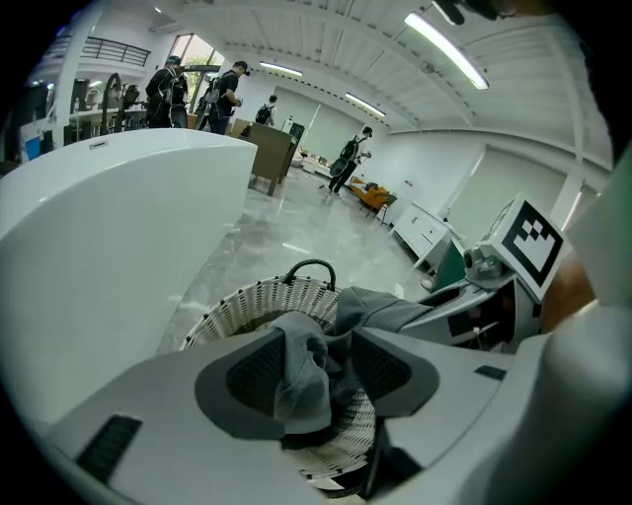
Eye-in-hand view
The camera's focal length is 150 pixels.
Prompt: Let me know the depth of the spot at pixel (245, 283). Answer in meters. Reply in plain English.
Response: Its depth is about 0.70m.

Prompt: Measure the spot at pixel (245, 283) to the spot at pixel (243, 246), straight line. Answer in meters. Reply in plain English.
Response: Somewhere around 0.29m.

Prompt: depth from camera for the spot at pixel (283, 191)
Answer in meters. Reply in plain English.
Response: Roughly 2.03m from the viewpoint.

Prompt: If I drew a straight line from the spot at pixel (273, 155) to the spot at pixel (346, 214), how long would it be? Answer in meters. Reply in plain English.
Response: Close to 1.47m.

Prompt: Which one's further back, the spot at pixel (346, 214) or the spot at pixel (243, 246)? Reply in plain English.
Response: My answer is the spot at pixel (346, 214).

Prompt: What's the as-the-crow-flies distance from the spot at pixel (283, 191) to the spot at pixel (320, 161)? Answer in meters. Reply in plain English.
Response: They're about 3.68m apart.

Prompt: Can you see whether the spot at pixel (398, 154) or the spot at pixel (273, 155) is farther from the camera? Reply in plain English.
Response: The spot at pixel (398, 154) is further away.

